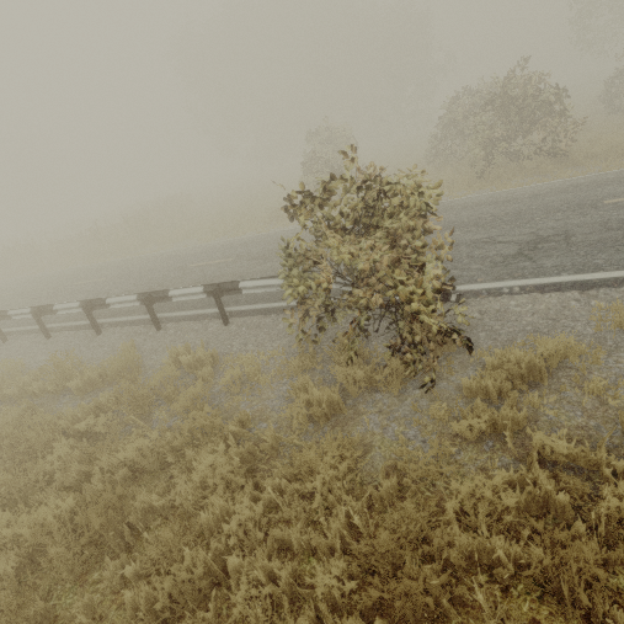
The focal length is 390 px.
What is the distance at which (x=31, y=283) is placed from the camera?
18624mm

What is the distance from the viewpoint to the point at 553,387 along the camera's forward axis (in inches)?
178

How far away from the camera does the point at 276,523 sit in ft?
13.2

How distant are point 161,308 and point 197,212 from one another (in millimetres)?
19264

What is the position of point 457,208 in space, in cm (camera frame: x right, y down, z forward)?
(426, -303, 1159)

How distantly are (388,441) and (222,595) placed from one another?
2.20 metres

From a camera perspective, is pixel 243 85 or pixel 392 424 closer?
pixel 392 424

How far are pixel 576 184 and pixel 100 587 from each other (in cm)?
1325

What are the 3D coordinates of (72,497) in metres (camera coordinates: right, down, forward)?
(-2.59, 2.00, 4.22)

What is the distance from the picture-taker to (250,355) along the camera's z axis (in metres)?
6.95

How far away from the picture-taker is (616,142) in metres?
13.6

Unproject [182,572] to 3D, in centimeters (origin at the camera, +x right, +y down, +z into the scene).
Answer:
(-109, 221, 332)

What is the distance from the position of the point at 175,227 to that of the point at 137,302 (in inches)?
661

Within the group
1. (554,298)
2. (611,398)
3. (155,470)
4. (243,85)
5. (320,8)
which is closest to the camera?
(611,398)

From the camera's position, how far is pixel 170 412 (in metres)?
6.02

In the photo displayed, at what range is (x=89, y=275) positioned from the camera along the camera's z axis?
16.8m

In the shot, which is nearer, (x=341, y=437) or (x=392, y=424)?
(x=341, y=437)

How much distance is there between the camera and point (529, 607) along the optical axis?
2864 mm

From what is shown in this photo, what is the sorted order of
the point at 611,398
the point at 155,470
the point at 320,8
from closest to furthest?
the point at 611,398, the point at 155,470, the point at 320,8

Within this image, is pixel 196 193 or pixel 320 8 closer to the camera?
pixel 320 8

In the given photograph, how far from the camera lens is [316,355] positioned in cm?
649
